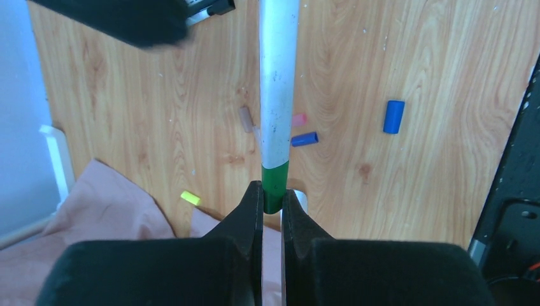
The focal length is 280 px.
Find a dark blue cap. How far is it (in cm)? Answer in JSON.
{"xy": [305, 138], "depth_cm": 31.4}
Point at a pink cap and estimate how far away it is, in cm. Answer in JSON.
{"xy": [299, 118], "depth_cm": 31.6}
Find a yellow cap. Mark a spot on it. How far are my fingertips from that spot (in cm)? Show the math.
Where the fingertips would meet: at (273, 190), depth ~ 14.9 cm
Yellow cap: at (190, 198), depth ~ 42.0 cm
Ahead = object depth - fingertip depth = 42.0 - 14.9 = 27.1 cm
Right of the fingertips ~ -12.8 cm
Down from the fingertips ~ 4.7 cm
Distance = sqrt(ahead**2 + right**2 + down**2) = sqrt(27.1**2 + (-12.8)**2 + 4.7**2) = 30.3 cm
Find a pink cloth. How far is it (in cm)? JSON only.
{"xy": [96, 211], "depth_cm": 52.6}
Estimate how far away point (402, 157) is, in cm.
28.3
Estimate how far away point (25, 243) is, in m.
0.481
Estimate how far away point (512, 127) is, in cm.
23.9
